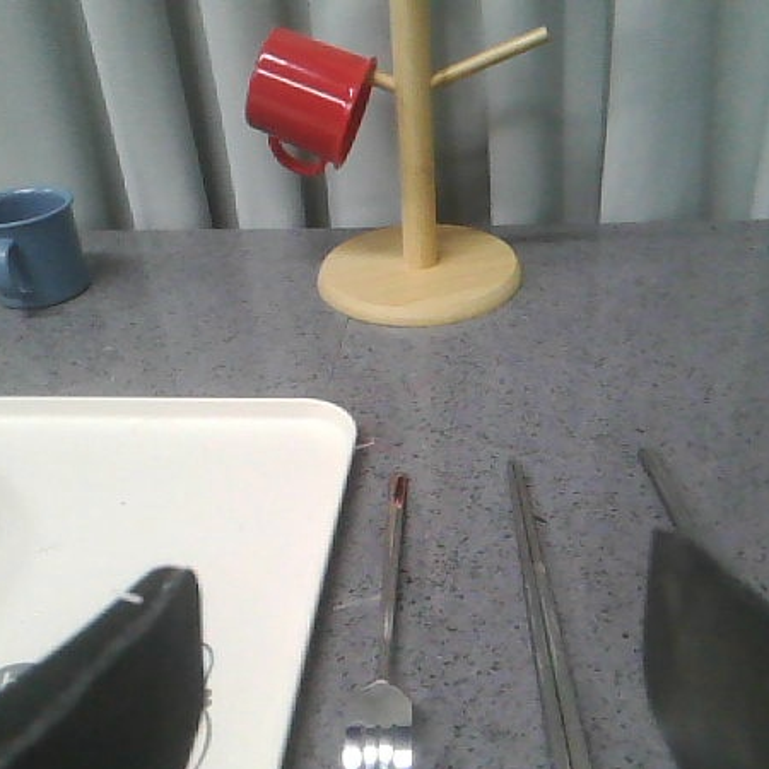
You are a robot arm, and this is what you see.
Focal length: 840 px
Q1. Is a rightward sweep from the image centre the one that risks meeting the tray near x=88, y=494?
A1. no

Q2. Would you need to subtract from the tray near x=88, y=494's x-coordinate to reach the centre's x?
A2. no

